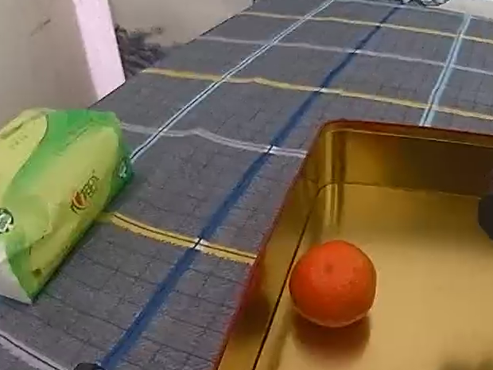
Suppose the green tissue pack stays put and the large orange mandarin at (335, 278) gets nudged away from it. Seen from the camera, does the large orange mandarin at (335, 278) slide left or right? right
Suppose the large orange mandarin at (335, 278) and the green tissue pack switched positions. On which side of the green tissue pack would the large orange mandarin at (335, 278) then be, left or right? left
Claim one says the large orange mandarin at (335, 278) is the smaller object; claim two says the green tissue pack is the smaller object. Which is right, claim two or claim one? claim one
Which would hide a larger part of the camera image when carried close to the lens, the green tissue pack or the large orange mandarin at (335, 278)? the green tissue pack
